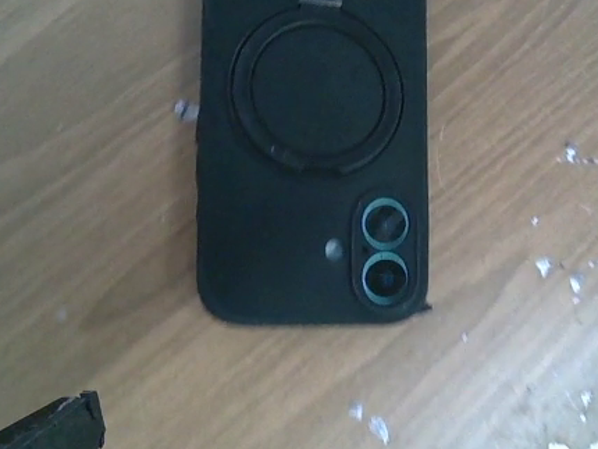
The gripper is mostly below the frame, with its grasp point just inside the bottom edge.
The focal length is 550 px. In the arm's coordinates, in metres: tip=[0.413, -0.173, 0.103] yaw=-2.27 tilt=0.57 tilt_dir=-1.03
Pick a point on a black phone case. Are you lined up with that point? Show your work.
Black phone case: at (313, 118)
Spot straight below the gripper: (299, 357)
Gap right in the image ≈ 0.003 m
Gap up in the image ≈ 0.077 m
Image right, in the arm's axes = (cos(yaw), sin(yaw)) = (cos(-2.27), sin(-2.27)) = (-0.644, -0.765)
Image up, in the arm's axes = (-sin(yaw), cos(yaw)) = (0.765, -0.644)
Move = gap right × image right + gap up × image up = 0.003 × (-0.644, -0.765) + 0.077 × (0.765, -0.644) = (0.057, -0.052) m
Goal = tip + move = (0.413, -0.173) + (0.057, -0.052) = (0.470, -0.225) m
Distance to move = √(0.057² + (-0.052)²) = 0.077 m
Lined up (within 0.02 m)? 0.077 ≥ 0.02, so no
